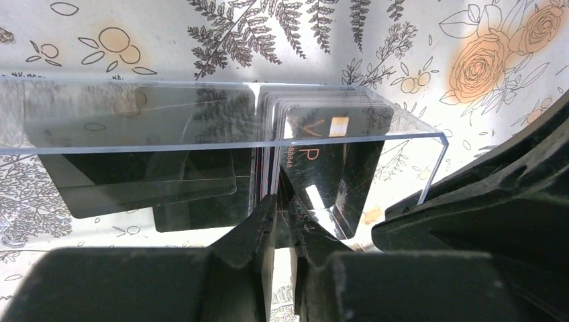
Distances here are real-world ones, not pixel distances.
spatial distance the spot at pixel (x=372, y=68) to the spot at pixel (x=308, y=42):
4 cm
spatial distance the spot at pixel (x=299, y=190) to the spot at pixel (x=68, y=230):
13 cm
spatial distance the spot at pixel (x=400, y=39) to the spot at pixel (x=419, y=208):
9 cm
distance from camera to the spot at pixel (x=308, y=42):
14 cm
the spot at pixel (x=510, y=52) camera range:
17 cm
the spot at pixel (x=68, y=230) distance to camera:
16 cm
